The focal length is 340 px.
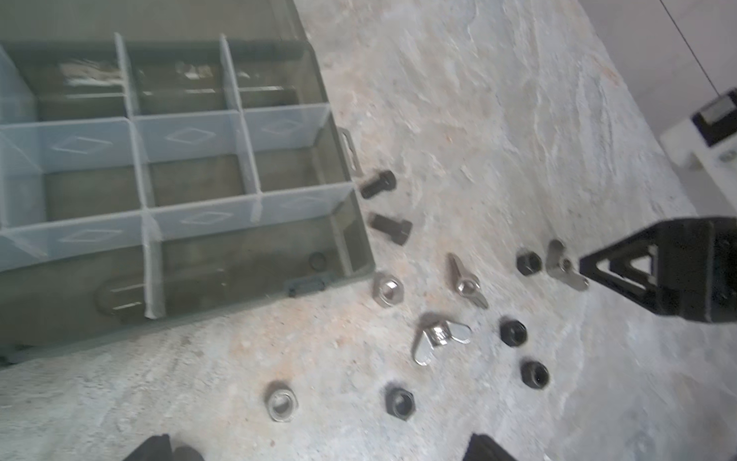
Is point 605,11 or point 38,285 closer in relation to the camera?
point 38,285

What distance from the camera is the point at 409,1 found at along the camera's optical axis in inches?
17.49

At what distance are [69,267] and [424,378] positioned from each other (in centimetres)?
28.9

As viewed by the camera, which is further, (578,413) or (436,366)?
(578,413)

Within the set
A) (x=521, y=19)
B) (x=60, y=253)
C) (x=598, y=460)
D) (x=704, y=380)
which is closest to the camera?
(x=60, y=253)

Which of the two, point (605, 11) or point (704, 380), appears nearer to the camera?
point (704, 380)

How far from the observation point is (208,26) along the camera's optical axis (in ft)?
1.053

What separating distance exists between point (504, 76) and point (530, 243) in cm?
20.5

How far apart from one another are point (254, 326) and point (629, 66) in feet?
2.192

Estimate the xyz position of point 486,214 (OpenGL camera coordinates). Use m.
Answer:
(0.120, 0.014, -0.380)

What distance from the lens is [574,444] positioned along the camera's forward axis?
33.0 centimetres

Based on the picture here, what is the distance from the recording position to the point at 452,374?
0.305m

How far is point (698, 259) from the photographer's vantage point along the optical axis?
271 millimetres

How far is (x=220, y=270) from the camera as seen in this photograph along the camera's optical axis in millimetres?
253

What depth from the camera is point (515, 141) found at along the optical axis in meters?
0.434

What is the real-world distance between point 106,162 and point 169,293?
106mm

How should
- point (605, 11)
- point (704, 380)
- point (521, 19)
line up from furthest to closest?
point (605, 11) → point (521, 19) → point (704, 380)

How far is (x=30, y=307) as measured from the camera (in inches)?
7.62

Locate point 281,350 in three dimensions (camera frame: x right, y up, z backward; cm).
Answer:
(-6.9, -8.9, -25.2)

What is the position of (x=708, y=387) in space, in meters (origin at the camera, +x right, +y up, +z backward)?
(0.373, -0.165, -0.422)

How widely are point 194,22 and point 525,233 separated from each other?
391mm

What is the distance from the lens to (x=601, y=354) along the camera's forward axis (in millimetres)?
378

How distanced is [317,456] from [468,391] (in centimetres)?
14.3
